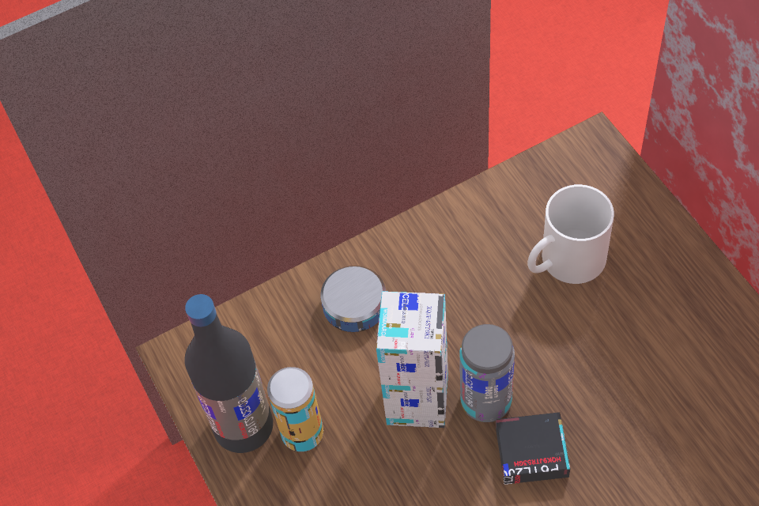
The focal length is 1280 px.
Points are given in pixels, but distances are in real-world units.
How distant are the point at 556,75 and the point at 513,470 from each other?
1707 mm

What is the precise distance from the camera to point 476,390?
4.943 feet

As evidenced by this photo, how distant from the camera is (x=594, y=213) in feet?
5.473

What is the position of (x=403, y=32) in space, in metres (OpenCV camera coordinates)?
(0.037, -0.343, 1.983)

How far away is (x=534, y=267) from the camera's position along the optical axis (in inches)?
64.48

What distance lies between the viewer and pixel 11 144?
10.020 ft

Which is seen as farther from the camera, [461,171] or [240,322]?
[461,171]

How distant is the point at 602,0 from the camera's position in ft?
10.424

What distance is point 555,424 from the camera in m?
1.545

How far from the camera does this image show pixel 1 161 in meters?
3.028

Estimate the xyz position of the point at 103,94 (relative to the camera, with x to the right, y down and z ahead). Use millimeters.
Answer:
(-378, -217, 1752)

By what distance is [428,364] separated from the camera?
143.7cm

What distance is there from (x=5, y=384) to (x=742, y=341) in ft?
5.482

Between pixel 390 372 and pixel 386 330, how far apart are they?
6.3 cm

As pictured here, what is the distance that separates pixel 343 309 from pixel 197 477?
1057 mm

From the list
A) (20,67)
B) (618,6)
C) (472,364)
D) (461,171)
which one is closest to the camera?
(472,364)

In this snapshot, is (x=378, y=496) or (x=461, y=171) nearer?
(x=378, y=496)
